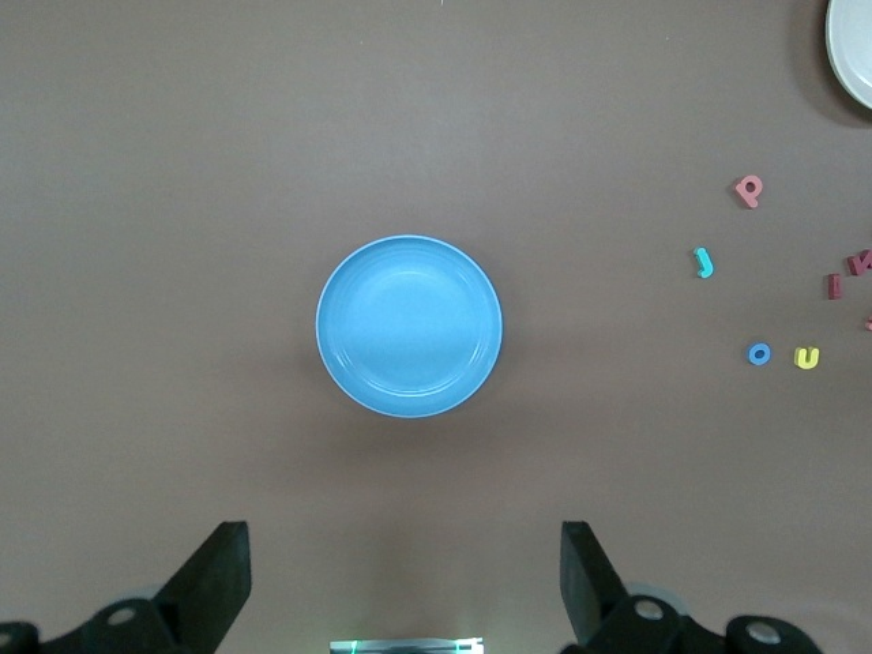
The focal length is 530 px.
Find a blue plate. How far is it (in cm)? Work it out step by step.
Location: (410, 319)
Edges: (316, 327), (502, 327)
Size in the image = 502 - 316 = 186 px
True size ~ 19.7 cm
Distance = focal length * true size / size in the image = 530 * 19.7 / 186 = 56.1 cm
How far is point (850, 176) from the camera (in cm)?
56.2
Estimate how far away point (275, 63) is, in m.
0.529
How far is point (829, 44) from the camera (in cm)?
52.1
